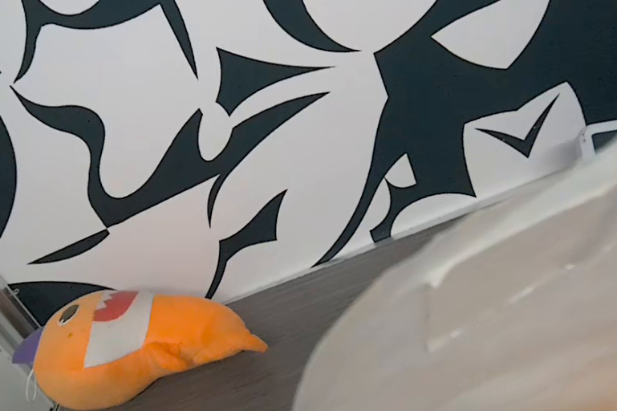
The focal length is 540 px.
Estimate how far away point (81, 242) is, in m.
0.596
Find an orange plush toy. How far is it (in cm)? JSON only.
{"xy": [140, 359], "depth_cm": 49.7}
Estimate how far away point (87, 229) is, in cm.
59.0
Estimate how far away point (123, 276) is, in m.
0.618
